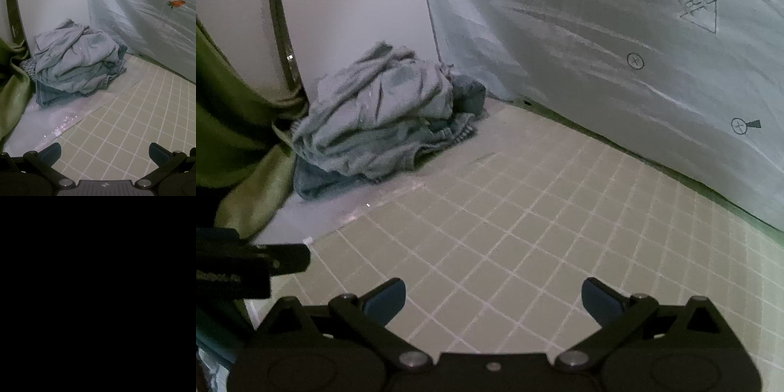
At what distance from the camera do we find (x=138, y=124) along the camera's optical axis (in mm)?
319

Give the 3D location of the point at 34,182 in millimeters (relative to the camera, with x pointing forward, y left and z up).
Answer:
(52, 33, -41)

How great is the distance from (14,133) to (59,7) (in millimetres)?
480

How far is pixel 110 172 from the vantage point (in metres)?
0.233

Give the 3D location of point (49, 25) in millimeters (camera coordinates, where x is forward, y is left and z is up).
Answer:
(438, 187, 286)

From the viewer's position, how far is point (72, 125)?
1.045 feet

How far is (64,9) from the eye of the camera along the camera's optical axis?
45.7cm

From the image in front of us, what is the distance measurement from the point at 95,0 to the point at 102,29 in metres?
0.160

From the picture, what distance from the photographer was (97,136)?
0.973 feet

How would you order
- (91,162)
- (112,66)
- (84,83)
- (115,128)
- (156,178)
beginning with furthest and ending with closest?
(112,66), (84,83), (115,128), (91,162), (156,178)

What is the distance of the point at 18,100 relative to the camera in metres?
0.341

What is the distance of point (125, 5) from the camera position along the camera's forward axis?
0.453m

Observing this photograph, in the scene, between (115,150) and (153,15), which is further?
(153,15)

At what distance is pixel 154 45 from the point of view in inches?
19.78

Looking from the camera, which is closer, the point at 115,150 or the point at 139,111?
the point at 115,150

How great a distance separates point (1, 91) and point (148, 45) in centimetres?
57.3

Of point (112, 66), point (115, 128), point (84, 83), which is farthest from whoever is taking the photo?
point (112, 66)

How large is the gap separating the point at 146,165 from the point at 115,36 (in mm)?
574

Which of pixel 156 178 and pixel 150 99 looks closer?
pixel 156 178

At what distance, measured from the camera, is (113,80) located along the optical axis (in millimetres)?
456

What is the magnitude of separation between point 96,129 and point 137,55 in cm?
46.8

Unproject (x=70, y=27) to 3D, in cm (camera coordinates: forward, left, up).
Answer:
(45.6, 10.6, 27.4)

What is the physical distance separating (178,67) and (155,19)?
8.66 inches
